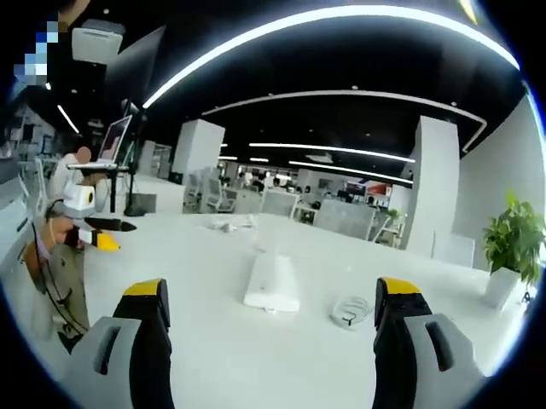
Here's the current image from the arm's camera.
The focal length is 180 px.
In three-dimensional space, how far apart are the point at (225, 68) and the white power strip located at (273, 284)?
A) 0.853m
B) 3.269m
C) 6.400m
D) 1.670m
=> B
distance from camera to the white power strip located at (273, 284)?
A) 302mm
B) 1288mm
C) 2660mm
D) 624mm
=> A
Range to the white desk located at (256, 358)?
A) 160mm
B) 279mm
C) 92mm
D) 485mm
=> A
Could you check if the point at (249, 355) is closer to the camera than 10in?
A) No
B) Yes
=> B
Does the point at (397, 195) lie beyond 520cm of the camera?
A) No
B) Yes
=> A
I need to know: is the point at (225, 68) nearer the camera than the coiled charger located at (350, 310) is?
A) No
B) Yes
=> A
